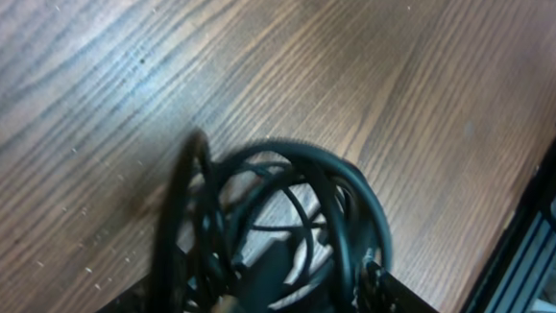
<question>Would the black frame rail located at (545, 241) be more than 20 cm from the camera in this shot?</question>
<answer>yes</answer>
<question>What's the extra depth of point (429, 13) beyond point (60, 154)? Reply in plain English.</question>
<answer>9.5 cm, approximately.</answer>
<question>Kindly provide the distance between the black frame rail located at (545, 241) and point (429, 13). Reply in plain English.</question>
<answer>My estimate is 25.1 cm.</answer>
